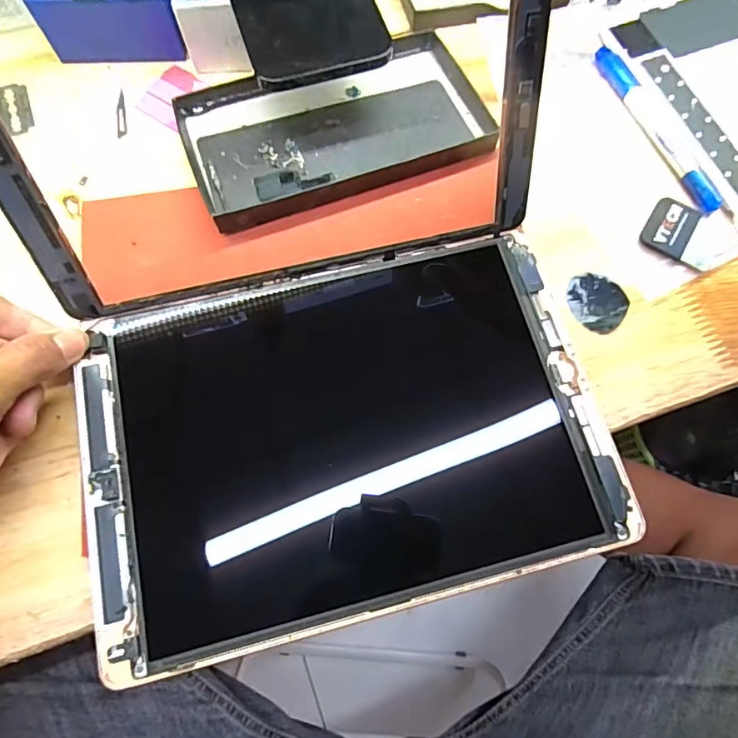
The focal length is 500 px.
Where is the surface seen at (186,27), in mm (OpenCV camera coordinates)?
(-107, -201, 296)

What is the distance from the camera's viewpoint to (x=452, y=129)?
0.998 feet

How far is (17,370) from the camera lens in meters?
0.210

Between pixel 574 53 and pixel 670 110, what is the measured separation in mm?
73

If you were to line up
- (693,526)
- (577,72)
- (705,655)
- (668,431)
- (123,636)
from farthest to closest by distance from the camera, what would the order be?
(668,431)
(693,526)
(705,655)
(577,72)
(123,636)

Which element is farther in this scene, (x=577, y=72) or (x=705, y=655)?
(x=705, y=655)

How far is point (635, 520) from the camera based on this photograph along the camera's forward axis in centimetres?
23.8

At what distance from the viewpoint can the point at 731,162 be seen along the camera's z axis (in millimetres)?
309

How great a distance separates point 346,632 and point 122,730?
1.867 feet

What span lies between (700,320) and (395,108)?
220 mm

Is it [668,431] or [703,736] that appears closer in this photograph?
[703,736]

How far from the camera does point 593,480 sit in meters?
0.246

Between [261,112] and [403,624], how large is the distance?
32.75 inches

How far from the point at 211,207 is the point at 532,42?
0.587 ft

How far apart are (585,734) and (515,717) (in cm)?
5.2

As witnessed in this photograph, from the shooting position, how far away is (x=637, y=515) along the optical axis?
0.239m

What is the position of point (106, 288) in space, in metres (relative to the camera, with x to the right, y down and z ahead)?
(-0.134, -0.041, 0.257)

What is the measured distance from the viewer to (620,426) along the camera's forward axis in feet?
0.864

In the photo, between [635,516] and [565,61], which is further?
[565,61]

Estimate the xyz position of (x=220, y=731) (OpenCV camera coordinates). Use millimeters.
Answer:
(-111, 270, 375)

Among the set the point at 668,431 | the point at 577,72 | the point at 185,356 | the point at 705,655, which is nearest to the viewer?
the point at 577,72

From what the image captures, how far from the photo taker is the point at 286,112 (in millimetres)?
312

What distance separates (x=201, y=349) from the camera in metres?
0.599
